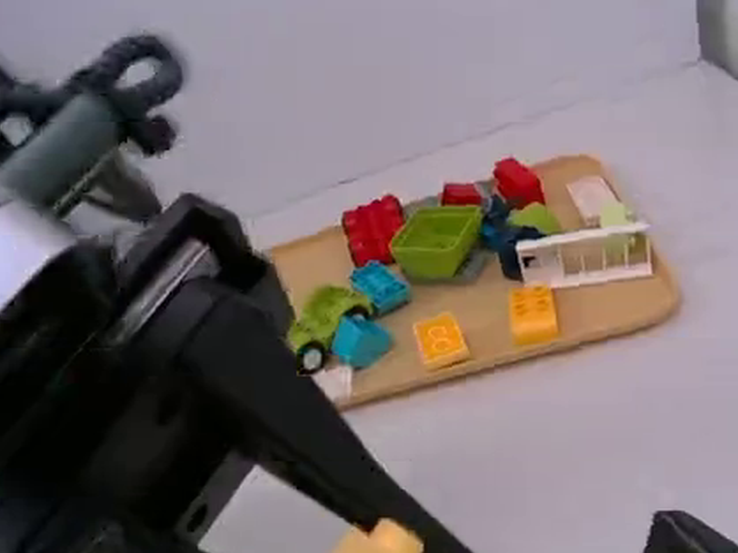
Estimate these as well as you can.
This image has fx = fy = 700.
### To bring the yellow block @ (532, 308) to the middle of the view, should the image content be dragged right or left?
Left.

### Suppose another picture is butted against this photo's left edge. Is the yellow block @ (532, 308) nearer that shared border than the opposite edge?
No.

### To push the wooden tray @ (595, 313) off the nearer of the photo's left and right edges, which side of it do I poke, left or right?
Left.

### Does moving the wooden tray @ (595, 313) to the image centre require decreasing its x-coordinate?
Yes.

